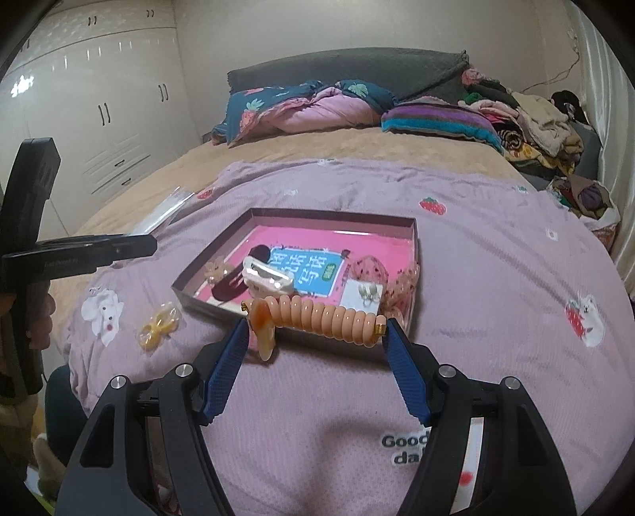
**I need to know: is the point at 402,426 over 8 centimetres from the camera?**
yep

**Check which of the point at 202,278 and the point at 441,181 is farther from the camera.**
the point at 441,181

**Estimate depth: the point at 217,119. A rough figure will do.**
about 229 centimetres

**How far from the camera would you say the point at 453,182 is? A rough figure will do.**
about 52 centimetres

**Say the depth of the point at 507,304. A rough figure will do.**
about 24 centimetres

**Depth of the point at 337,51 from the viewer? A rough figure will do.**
about 151 centimetres

